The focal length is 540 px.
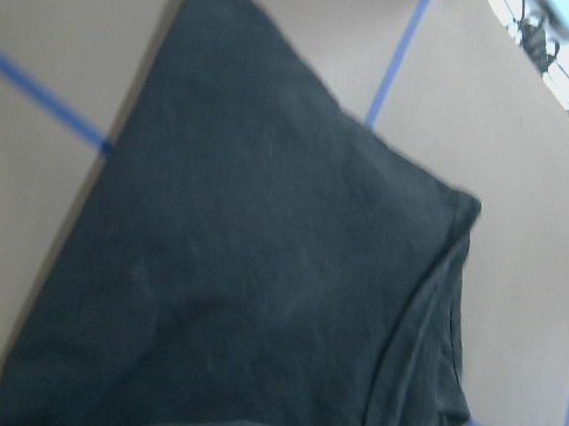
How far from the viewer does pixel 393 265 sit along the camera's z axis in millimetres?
473

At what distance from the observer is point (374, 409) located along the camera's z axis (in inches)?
17.37

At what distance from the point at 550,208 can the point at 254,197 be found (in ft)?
1.349

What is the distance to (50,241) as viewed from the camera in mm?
306

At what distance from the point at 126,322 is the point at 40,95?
144mm

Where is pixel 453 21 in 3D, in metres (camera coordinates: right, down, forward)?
(0.172, -0.195, 0.561)

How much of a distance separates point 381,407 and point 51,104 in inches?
13.28

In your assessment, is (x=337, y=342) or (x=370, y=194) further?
(x=370, y=194)

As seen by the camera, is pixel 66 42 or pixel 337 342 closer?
pixel 66 42

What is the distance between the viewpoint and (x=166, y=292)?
13.53 inches

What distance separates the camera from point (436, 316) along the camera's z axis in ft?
1.626

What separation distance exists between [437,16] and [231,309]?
364mm

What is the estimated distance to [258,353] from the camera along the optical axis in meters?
0.381

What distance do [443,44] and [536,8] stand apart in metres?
0.440

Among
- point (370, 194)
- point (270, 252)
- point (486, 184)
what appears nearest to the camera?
point (270, 252)

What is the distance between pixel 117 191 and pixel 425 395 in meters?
0.320

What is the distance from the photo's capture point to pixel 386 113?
1.589 feet

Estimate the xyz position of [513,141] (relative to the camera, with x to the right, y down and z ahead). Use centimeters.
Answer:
(25.0, -7.8, 60.8)

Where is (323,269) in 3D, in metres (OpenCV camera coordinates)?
(0.030, 0.044, 0.427)

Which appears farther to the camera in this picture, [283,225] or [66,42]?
[283,225]

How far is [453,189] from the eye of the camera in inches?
20.70

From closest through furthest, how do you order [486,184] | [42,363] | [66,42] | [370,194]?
[42,363] < [66,42] < [370,194] < [486,184]

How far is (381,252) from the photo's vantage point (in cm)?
46.7
